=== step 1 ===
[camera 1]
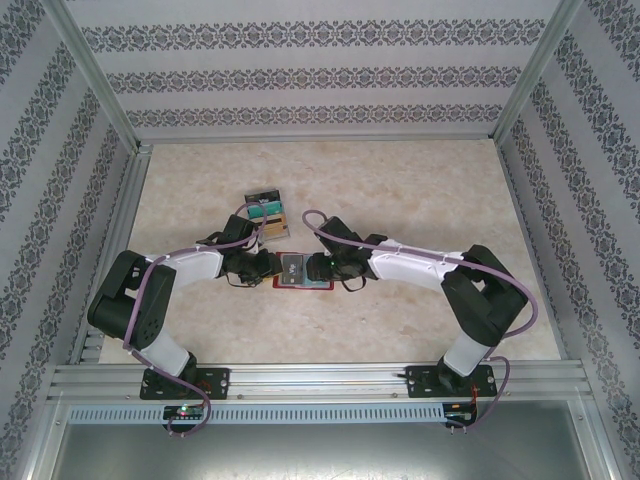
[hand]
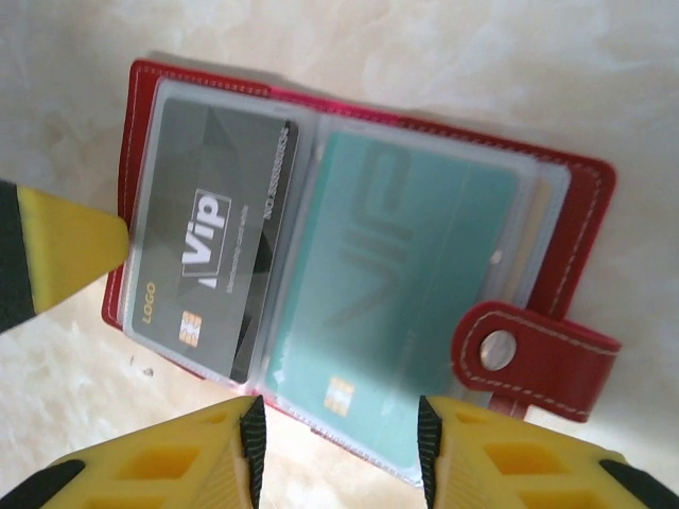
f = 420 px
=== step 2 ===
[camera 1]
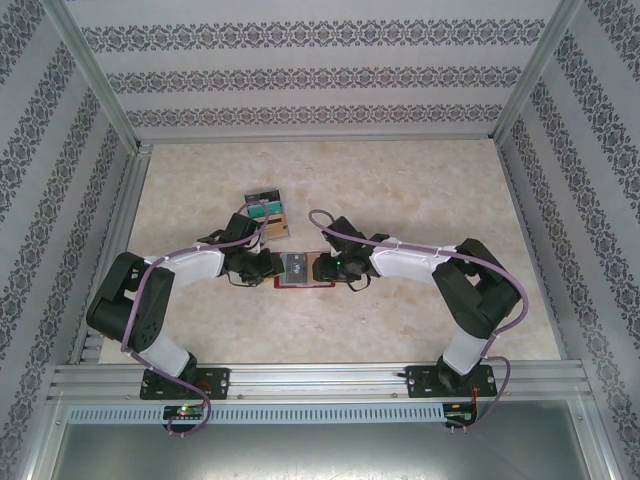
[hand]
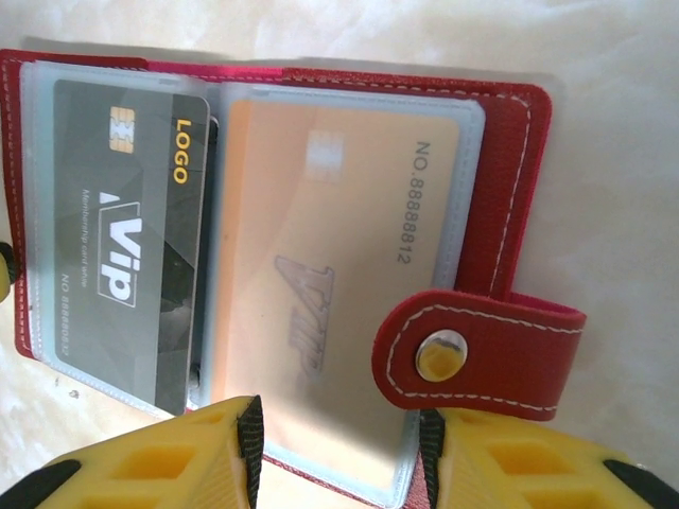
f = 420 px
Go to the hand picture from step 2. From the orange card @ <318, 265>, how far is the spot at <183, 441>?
1.7 inches
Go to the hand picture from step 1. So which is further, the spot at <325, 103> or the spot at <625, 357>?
the spot at <325, 103>
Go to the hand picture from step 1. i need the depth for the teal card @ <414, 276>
4.5 inches
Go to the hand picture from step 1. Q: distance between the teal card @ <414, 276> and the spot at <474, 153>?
1.4 inches
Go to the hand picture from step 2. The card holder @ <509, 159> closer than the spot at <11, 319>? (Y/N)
Y
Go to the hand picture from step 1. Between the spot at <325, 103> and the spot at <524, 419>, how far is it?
4.3 inches
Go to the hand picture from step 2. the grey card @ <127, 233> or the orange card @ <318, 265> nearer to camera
the orange card
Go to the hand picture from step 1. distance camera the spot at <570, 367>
3.9 inches
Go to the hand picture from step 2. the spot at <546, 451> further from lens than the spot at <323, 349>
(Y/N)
N
